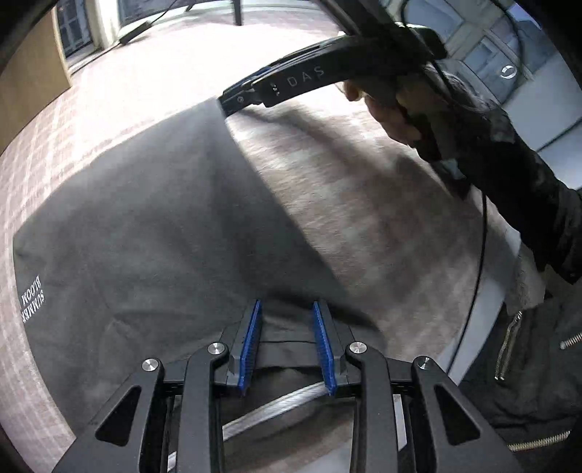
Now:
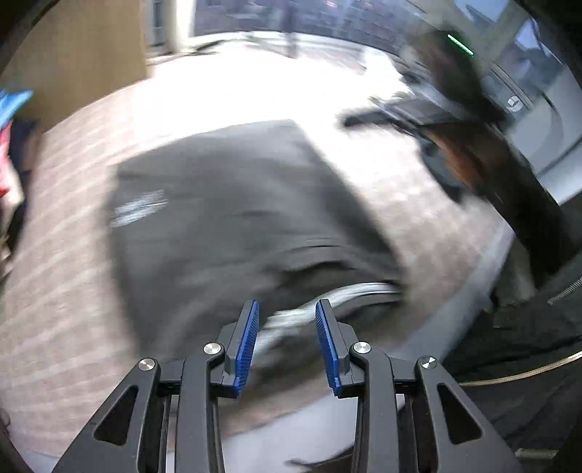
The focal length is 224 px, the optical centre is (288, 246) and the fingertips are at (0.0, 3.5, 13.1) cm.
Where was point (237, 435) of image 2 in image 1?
out of view
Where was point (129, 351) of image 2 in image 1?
[67, 435]
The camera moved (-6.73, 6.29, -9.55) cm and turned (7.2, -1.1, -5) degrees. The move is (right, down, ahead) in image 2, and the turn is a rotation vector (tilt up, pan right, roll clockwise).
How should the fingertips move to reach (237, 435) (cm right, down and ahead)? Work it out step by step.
In image 1: out of view, so can't triangulate
Depth ≈ 14.5 cm
Right of the camera ≈ -4.6 cm
Down from the camera ≈ 17.2 cm
Offset = (right, down, depth) - fingertips = (-4.6, 17.2, 14.5) - (0.0, 3.5, 13.1) = (-4.6, 13.7, 1.4) cm
Between the fingers? no
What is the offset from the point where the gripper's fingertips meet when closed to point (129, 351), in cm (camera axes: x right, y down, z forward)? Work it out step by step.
In image 1: (67, 435)
Lens distortion: too large to triangulate
Depth ≈ 14.5 cm
Right of the camera ≈ -14.1 cm
Down from the camera ≈ 9.4 cm
Offset = (right, down, depth) - fingertips = (-14.1, 9.4, 14.5) - (0.0, 3.5, 13.1) = (-14.1, 5.9, 1.4) cm
Between the fingers? no
